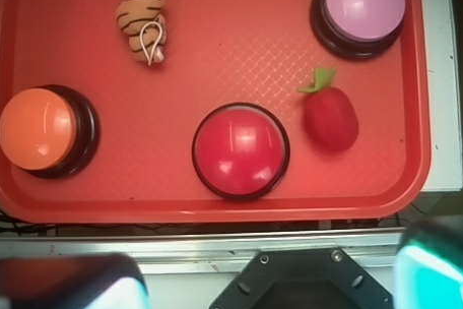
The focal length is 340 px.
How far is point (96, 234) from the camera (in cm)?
30.0
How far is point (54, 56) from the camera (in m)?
0.301
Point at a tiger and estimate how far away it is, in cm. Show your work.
Pixel: (144, 22)
Endpoints: (119, 27), (165, 26)
Span in the image = sqrt((165 - 119)**2 + (27 - 26)**2) = 46 px
Actual span ~ 3.8 cm
Distance = focal length * actual span / span in the image = 340 * 3.8 / 46 = 28.1 cm
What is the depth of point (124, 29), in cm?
27.5
